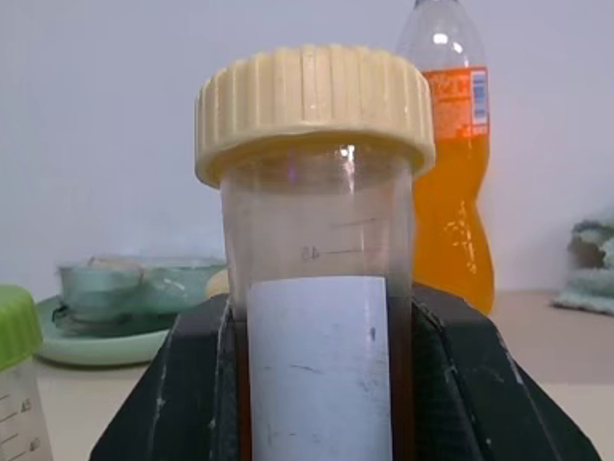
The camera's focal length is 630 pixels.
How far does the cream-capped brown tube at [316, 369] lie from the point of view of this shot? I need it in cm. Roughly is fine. The camera is 7 centimetres from the cream-capped brown tube at [316, 369].
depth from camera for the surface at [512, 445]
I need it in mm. It's roughly 62 millimetres from the lens.
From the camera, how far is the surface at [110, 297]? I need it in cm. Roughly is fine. Looks like 42 centimetres.
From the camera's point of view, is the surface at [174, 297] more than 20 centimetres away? Yes.
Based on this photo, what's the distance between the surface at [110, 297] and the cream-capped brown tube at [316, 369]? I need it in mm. ~371 millimetres
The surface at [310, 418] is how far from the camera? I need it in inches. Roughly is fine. Maybe 3 inches.
